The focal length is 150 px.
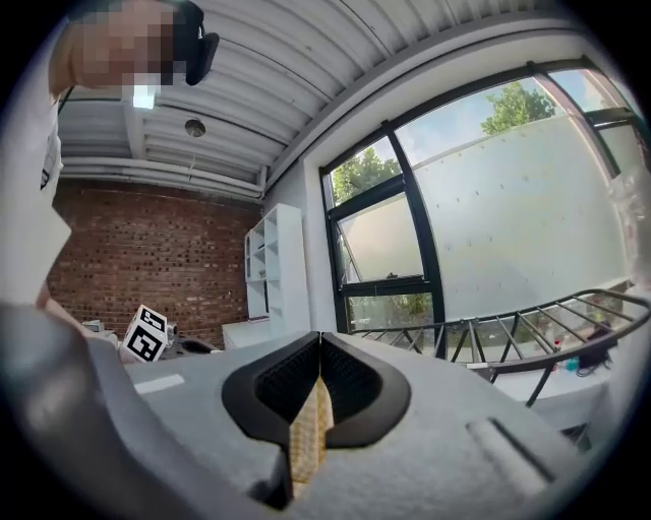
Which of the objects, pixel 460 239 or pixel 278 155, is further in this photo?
pixel 278 155

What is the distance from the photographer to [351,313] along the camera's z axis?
1531mm

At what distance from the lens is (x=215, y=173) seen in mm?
1813

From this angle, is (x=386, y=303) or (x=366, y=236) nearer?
(x=386, y=303)

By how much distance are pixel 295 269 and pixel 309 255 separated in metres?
0.222

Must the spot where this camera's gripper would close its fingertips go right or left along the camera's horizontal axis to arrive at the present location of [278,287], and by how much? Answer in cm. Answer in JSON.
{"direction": "left", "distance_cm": 39.4}

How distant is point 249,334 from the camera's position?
49.56 inches

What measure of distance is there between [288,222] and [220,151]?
59.02 inches

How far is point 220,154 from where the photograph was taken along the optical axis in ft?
5.153

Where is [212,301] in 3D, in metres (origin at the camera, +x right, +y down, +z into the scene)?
(-1.333, 0.544, 1.588)

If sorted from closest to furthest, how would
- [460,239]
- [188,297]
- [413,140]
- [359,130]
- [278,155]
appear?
[460,239], [413,140], [359,130], [188,297], [278,155]

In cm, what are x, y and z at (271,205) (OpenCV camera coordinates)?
(-76.2, -74.9, 215.6)

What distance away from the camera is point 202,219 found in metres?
1.678

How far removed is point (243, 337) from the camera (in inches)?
45.71

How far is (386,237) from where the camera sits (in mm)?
1335

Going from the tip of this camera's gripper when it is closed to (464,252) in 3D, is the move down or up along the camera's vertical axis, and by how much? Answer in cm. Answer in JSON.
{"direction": "up", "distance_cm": 7.9}

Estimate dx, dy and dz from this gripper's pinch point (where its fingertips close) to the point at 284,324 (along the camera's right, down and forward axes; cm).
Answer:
(-29.3, 48.3, 102.2)

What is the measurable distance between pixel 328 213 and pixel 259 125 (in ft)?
4.224

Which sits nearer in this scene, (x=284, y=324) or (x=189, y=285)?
(x=284, y=324)

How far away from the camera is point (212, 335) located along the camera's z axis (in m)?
1.497

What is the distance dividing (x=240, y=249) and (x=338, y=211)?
4.589 ft

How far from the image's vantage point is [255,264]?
1.683 m

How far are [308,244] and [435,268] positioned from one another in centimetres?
105.8

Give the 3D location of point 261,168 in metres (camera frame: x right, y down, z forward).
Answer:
(-0.878, -1.279, 1.969)

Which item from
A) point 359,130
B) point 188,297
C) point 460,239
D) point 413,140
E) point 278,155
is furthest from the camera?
point 278,155

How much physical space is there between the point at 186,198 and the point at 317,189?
1.721 metres

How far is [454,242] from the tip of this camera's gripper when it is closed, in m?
1.214
